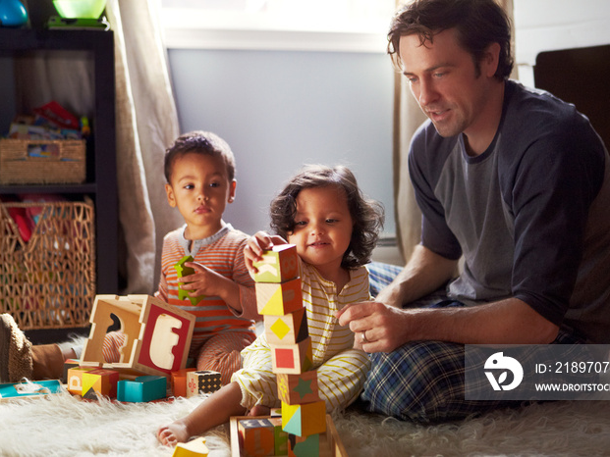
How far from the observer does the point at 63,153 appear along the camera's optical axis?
197 centimetres

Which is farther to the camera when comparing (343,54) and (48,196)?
(343,54)

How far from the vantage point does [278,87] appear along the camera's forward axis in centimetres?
241

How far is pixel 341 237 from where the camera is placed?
4.37 feet

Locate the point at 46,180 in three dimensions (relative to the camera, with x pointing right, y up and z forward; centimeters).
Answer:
(-79, 15, 196)

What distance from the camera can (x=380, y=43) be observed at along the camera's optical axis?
2447mm

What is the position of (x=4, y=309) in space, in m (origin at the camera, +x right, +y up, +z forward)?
(-0.91, -0.25, 1.94)

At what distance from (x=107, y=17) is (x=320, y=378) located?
145 centimetres

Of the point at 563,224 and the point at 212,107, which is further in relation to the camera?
the point at 212,107

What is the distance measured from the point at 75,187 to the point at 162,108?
1.49 feet

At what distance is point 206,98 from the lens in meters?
2.35

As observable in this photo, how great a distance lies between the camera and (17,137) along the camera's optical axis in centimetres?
198

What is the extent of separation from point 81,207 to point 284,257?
1225mm

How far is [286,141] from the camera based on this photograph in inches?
96.1

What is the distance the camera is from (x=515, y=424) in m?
1.19

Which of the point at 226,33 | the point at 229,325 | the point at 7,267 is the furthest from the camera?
the point at 226,33

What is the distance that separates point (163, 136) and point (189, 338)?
0.95 meters

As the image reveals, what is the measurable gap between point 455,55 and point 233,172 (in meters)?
0.70

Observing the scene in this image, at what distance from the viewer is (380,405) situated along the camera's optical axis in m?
1.23

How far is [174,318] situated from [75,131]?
867 millimetres

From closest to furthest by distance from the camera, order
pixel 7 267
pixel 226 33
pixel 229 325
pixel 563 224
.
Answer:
pixel 563 224 < pixel 229 325 < pixel 7 267 < pixel 226 33

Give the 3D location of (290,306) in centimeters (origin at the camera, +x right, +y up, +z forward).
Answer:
(-2, -12, 95)

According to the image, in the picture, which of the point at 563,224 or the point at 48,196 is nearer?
the point at 563,224
